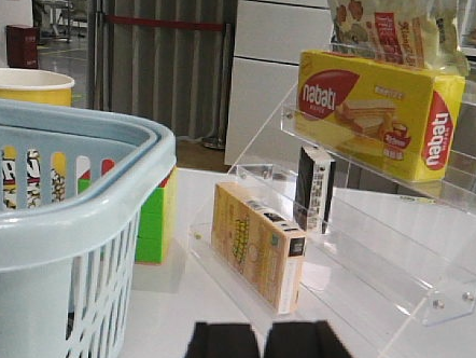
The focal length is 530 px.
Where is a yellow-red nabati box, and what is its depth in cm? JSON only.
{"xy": [388, 114], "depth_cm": 47.3}
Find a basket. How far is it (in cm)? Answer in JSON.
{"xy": [22, 260], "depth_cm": 20.6}
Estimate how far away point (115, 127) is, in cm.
39.6
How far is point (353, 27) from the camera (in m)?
0.55
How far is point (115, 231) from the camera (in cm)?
24.2
